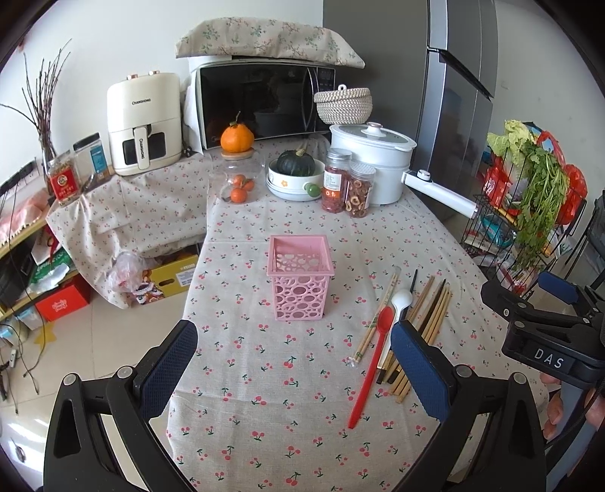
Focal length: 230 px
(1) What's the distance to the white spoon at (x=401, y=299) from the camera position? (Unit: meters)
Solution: 0.342 meters.
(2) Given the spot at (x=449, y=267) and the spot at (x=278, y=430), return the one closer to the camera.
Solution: The spot at (x=278, y=430).
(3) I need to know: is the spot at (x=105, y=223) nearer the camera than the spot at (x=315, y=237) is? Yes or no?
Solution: No.
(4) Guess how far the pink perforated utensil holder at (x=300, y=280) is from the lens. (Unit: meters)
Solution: 0.277 meters.
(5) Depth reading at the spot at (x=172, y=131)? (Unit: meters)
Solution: 0.540 meters.
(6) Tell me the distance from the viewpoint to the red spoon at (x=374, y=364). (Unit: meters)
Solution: 0.271 meters.
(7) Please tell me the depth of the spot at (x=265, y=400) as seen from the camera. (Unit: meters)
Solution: 0.237 meters.
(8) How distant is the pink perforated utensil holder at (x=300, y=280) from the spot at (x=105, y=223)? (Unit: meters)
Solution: 0.609 meters.
